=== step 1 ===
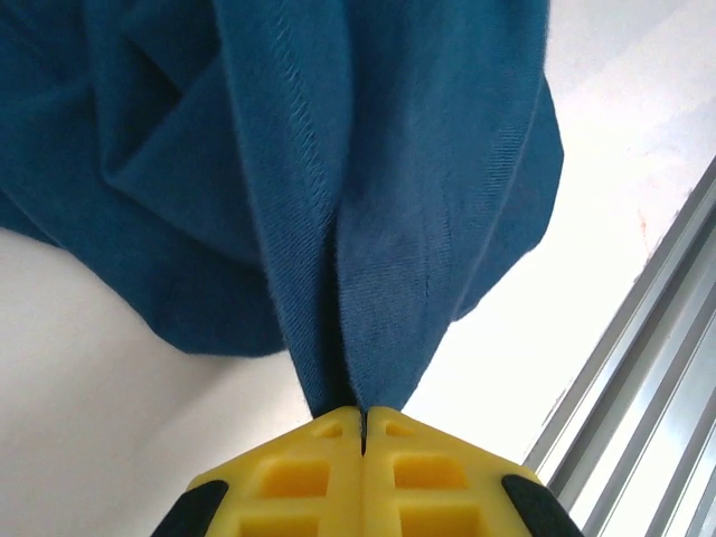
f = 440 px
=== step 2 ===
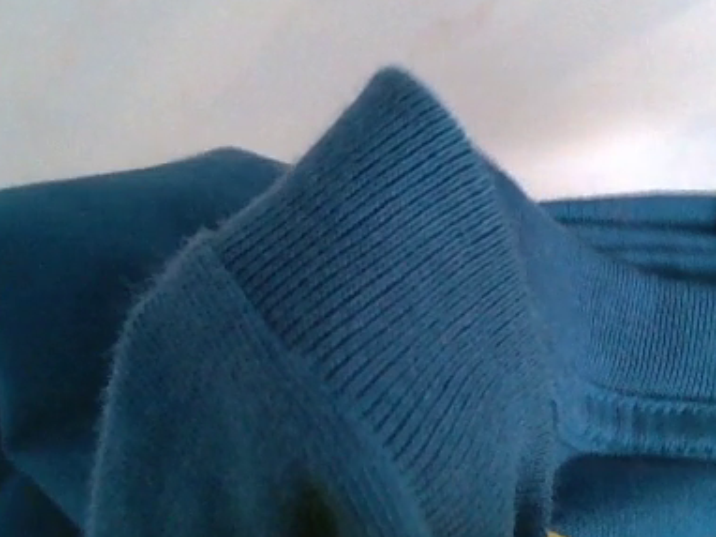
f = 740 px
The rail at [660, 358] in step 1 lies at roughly twenty-two centimetres from the camera.
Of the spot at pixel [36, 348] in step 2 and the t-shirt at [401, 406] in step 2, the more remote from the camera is the spot at pixel [36, 348] in step 2.
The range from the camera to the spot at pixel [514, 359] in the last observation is seven centimetres.
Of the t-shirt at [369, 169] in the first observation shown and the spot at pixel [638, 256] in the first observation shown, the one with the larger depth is the spot at pixel [638, 256] in the first observation shown.
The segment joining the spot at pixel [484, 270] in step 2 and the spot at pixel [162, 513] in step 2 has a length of four centimetres.
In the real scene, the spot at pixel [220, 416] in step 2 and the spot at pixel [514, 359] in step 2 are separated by three centimetres, point to point.
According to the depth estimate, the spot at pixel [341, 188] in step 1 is nine centimetres from the camera.
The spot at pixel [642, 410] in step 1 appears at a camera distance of twenty-one centimetres.
